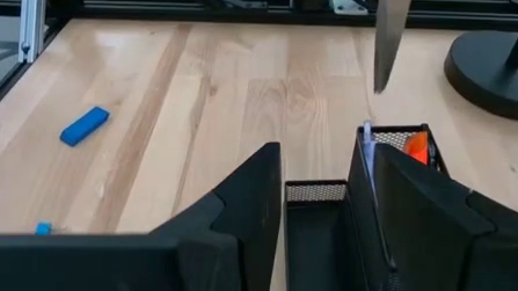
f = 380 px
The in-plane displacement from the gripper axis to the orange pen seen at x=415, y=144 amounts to 0.077 meters to the right and 0.070 meters down.
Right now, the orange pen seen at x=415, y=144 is 0.171 meters from the gripper tips.
